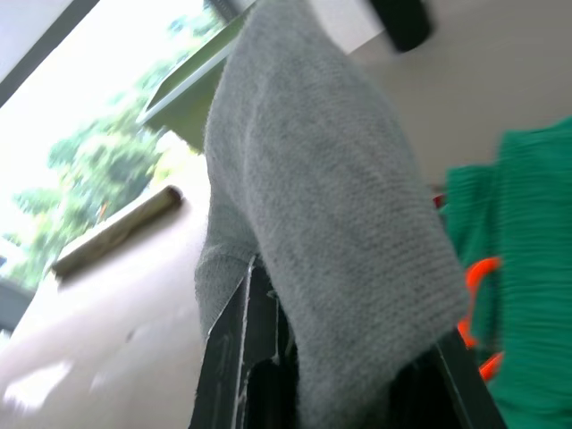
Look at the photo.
z offset the spot at (522, 189) from the socks at pixel (331, 232)	12 cm.
closer: the spot at (184, 188) or the spot at (46, 289)	The spot at (184, 188).
the spot at (130, 249) camera range	57 cm.
the spot at (337, 93) observed depth	6 cm.
